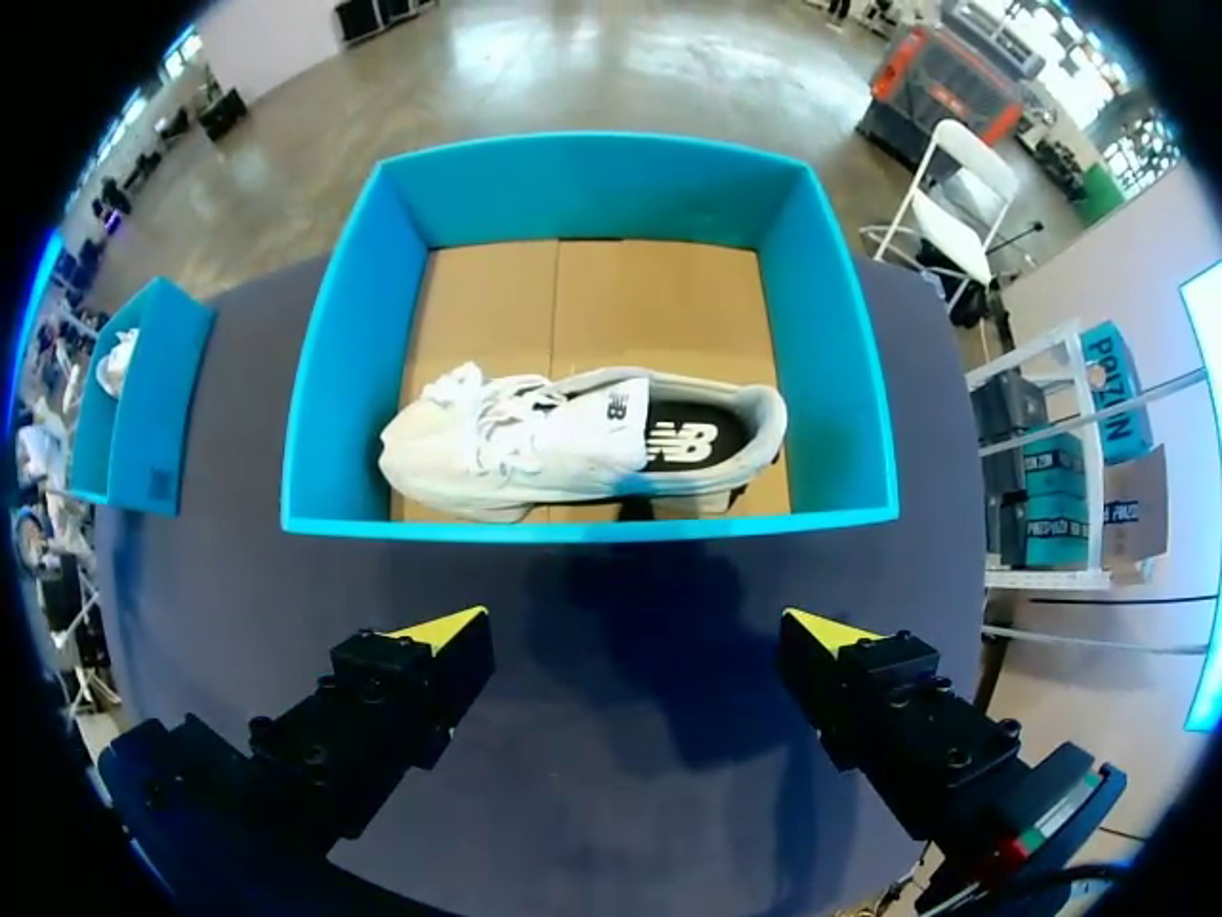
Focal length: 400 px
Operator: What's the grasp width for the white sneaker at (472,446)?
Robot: Approximately 7.7 centimetres.
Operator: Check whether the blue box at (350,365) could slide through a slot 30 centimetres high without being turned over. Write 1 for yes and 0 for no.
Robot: 1
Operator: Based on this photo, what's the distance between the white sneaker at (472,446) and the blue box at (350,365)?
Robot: That's roughly 12.6 centimetres.
